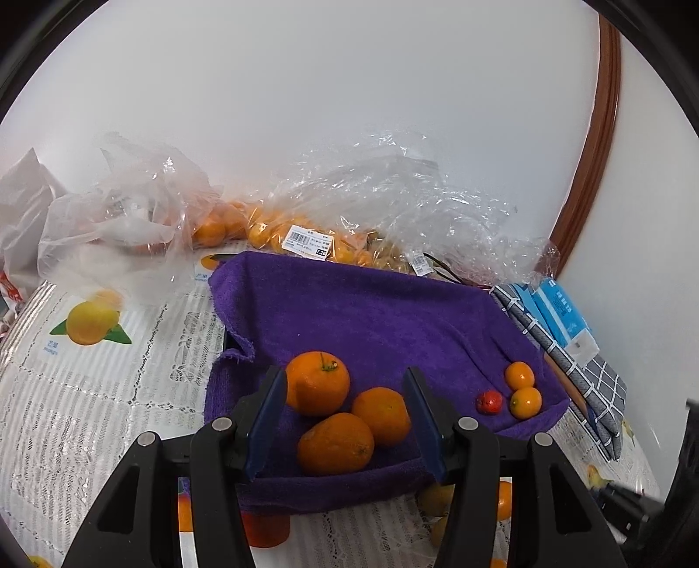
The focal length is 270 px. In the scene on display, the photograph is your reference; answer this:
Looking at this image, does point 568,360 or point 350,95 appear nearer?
point 568,360

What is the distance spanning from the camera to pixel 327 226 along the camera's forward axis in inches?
13.54

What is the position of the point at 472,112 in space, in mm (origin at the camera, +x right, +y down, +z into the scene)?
(230, -344, 353)

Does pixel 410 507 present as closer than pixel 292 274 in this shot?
Yes

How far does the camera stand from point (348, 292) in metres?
0.285

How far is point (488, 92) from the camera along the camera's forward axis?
329 millimetres

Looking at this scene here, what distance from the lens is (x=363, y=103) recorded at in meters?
0.325

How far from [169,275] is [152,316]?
0.058 m

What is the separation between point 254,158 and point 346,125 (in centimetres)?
14.6

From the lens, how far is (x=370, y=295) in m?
0.296

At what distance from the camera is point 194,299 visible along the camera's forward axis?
22.0 centimetres

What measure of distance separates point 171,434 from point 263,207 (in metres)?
0.294

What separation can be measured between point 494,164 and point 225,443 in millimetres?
581

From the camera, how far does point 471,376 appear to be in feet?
0.805

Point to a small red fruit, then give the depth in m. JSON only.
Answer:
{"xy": [489, 401], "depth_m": 0.198}

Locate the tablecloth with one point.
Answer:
[88, 393]

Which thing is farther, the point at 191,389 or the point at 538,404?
the point at 538,404

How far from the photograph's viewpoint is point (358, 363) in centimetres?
21.8

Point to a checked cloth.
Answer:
(576, 374)

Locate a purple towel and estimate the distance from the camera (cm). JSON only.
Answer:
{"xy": [371, 314], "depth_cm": 28.1}

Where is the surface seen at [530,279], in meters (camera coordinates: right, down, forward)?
(0.403, -0.052, 0.482)
